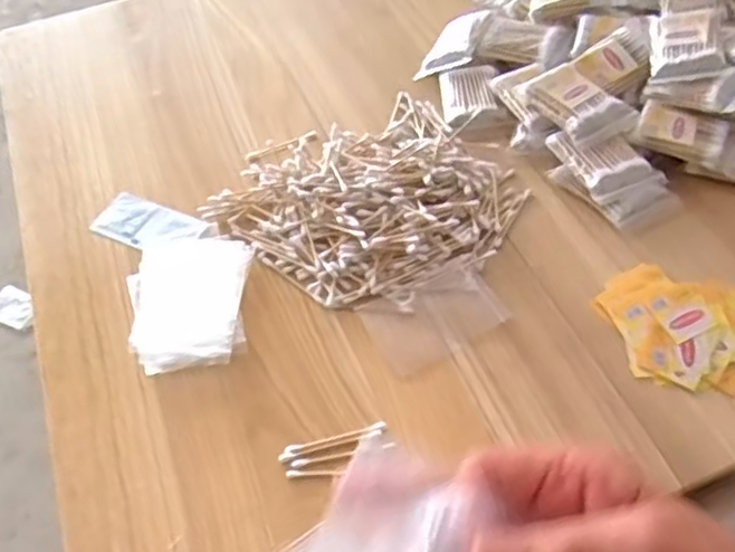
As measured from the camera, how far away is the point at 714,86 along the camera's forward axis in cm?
62.5

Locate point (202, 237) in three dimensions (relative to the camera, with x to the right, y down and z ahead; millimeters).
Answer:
(-143, -34, 649)

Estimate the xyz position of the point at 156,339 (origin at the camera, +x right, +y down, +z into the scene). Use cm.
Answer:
(-16.1, 4.8, 57.0)

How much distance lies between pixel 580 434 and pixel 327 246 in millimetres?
247

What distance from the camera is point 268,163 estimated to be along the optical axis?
677 millimetres

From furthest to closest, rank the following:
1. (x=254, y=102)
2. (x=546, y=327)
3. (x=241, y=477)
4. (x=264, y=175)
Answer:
(x=254, y=102)
(x=264, y=175)
(x=546, y=327)
(x=241, y=477)

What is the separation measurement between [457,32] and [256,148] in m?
0.239

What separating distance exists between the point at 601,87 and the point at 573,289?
204 mm

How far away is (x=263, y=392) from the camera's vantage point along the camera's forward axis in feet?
1.799

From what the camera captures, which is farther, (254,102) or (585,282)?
(254,102)

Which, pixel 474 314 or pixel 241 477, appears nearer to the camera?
pixel 241 477

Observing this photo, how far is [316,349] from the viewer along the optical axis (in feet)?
1.868

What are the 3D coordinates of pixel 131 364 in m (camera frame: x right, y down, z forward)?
(-0.181, 0.068, 0.571)

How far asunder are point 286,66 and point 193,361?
0.373 metres

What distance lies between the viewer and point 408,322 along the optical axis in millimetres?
576

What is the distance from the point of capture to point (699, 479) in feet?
1.579

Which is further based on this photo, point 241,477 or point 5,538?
point 5,538

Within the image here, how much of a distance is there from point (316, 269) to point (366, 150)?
5.51 inches

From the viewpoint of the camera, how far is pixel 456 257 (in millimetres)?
604

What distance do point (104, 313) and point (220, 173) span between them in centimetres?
17.2

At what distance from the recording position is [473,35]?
74.2 cm

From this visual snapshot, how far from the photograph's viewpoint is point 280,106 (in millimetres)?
753

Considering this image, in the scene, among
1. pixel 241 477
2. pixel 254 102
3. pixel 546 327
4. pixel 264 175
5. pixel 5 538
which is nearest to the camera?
pixel 241 477
